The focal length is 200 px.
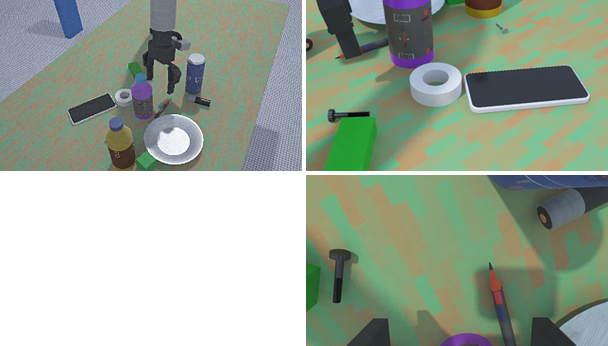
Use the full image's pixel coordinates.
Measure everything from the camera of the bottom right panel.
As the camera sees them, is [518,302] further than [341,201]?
Yes

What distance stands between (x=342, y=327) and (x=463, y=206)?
0.494 feet

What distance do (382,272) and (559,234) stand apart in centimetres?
14.9

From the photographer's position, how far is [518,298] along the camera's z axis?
0.181 m

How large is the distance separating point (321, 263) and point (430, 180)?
10.8 centimetres

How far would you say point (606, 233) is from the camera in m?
0.167

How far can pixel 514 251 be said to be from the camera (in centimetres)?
16.7

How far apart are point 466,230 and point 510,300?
75 millimetres

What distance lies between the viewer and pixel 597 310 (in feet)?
0.553

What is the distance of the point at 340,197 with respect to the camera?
0.480 ft

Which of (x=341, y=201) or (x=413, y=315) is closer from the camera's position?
(x=341, y=201)

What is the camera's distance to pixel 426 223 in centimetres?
15.6

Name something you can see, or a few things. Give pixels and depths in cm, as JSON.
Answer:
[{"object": "bolt", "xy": [339, 271], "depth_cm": 15.3}, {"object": "pen", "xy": [502, 313], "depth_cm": 17.3}, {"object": "battery", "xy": [576, 203], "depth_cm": 13.7}]

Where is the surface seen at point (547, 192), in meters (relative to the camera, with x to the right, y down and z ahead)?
(0.069, -0.052, 0.154)

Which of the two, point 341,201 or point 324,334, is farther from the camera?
point 324,334

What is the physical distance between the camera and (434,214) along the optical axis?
154 mm

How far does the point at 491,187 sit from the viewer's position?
0.492 ft

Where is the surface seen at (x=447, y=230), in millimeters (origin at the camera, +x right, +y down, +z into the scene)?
(-8, -23, 158)
